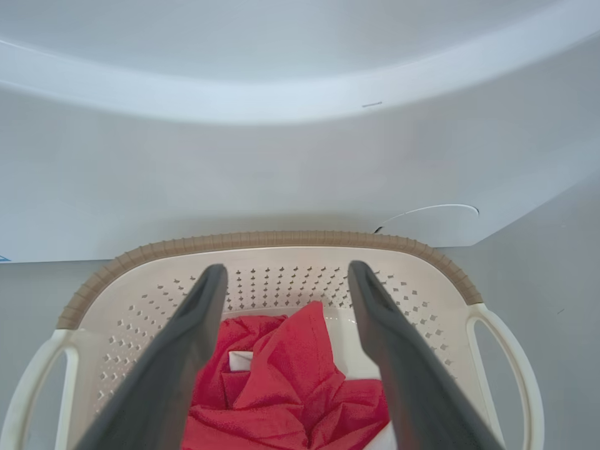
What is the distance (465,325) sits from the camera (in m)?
0.199

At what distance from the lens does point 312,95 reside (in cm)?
17.2

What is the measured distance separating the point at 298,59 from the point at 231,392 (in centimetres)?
25.1

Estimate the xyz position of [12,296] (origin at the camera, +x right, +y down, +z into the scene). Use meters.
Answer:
(-0.306, 0.075, 0.305)

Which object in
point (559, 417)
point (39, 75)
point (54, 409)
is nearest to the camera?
point (39, 75)

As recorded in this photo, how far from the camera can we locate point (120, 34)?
0.468 ft

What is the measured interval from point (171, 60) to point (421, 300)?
0.226 meters

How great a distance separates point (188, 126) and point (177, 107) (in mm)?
13

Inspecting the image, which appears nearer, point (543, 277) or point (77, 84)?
point (77, 84)

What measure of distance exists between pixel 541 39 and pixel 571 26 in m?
0.013

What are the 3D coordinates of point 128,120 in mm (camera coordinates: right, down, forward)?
(-94, -57, 167)

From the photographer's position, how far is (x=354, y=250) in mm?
232

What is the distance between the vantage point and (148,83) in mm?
160

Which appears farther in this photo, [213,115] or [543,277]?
[543,277]

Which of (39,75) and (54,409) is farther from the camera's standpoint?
(54,409)

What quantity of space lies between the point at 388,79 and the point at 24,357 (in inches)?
15.82

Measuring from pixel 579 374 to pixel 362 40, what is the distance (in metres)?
0.548

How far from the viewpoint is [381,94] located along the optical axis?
17.4 cm

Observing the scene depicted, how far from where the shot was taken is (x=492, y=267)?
0.460 meters

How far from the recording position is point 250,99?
0.172 meters

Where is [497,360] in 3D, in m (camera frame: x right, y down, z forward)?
(0.263, 0.180, 0.389)

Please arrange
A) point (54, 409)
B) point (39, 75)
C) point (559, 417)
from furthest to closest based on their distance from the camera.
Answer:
1. point (559, 417)
2. point (54, 409)
3. point (39, 75)

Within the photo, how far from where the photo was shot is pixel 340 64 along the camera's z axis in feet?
0.543
